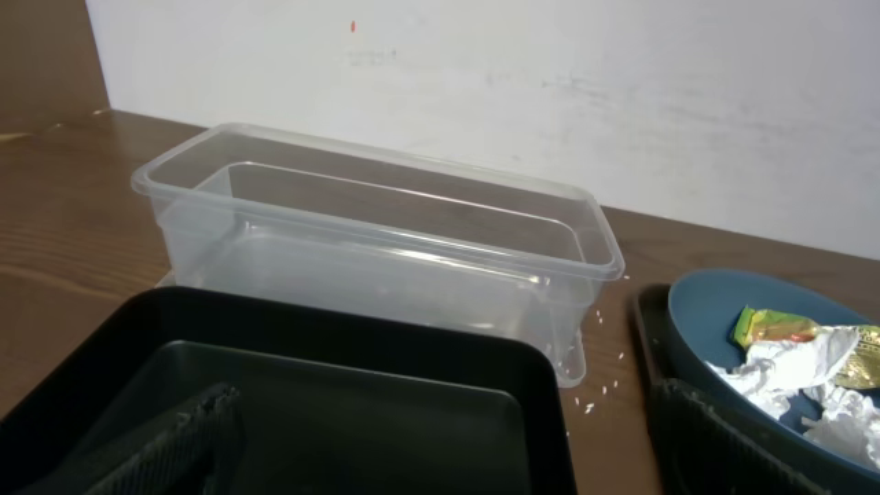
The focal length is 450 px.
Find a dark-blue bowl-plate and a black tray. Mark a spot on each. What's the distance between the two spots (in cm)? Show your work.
Dark-blue bowl-plate: pixel (710, 294), depth ≈ 40.0 cm
Black tray: pixel (395, 407), depth ≈ 28.4 cm
Difference across the image ≈ 27.8 cm
Depth difference = 40.0 − 28.4 = 11.6 cm
Distance = √(difference across the image² + depth difference²) = √(27.8² + 11.6²) = 30.1 cm
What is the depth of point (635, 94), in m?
0.535
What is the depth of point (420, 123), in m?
0.589
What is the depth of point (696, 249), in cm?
54.7
